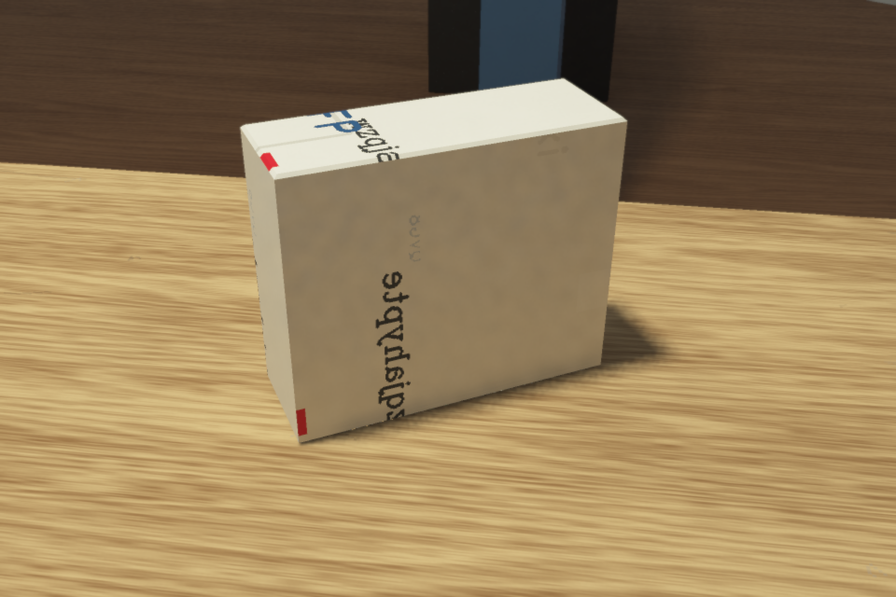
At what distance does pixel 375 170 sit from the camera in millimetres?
208

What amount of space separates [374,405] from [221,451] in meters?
0.038

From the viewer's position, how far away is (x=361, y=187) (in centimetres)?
20.8

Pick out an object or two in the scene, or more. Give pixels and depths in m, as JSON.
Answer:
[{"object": "box", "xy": [431, 249], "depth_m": 0.224}]

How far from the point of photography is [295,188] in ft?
0.664

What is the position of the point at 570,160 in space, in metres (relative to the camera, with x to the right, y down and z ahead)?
(0.028, -0.032, 0.227)

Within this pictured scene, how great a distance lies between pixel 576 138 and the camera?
224mm

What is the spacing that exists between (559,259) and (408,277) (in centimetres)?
4.0

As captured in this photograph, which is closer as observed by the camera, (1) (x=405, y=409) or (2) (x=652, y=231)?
(1) (x=405, y=409)

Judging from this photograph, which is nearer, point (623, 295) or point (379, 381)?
point (379, 381)

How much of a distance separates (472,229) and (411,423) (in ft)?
0.171

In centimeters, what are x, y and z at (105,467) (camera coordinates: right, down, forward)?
(-7.9, 3.9, 23.0)

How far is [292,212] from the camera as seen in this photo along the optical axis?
20.5cm

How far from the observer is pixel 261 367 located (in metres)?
0.263

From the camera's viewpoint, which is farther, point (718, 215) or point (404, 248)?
point (718, 215)

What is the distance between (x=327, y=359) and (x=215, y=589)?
56mm

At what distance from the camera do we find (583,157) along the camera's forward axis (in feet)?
0.748

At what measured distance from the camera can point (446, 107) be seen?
9.13 inches
